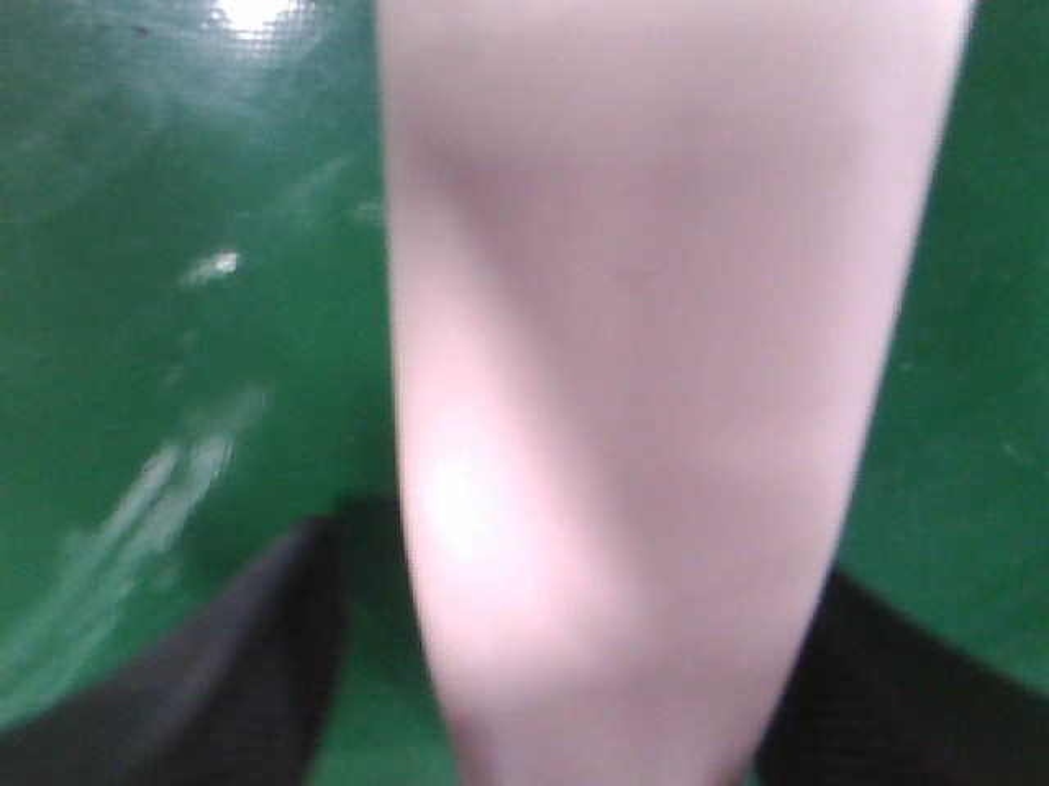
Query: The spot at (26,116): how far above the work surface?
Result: roughly 0.0 in
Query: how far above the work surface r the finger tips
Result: roughly 0.8 in
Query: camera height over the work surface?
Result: roughly 4.6 in
